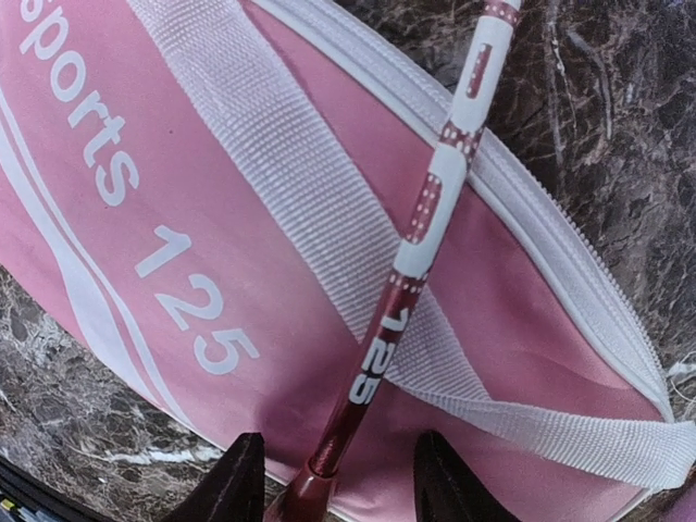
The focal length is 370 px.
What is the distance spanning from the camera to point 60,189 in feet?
0.290

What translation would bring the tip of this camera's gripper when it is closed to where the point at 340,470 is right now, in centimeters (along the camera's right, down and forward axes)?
(0.0, 0.7, 0.1)

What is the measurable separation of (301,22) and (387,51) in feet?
0.063

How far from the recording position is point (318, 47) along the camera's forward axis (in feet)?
0.221

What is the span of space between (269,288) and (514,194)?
0.057 meters

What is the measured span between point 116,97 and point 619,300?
135mm

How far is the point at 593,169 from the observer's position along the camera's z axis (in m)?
0.067

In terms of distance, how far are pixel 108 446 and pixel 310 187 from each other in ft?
0.484

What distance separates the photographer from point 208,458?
11.5 cm

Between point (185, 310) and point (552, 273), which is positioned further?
point (185, 310)

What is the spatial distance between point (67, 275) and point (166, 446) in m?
0.072

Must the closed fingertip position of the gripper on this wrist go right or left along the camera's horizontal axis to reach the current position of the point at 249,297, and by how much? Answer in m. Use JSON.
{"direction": "left", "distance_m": 0.021}

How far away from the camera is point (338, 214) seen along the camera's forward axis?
0.249 ft

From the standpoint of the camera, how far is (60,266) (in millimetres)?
96

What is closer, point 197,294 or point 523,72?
point 523,72

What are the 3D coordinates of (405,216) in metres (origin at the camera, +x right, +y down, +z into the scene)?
(0.013, -0.009, 0.073)

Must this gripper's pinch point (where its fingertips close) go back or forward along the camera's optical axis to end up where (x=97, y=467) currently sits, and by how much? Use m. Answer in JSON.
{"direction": "forward", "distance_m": 0.046}

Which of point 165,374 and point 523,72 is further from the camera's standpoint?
point 165,374

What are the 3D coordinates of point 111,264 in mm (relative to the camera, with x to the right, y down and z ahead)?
(-64, 1, 91)

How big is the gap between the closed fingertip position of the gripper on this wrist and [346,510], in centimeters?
2.9

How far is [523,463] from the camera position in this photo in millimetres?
85

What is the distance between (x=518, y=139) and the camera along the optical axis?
0.070 m

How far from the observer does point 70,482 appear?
15.7 centimetres

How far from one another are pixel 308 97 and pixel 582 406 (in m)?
0.099

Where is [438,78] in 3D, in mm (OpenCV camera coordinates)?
(21, -38, 70)
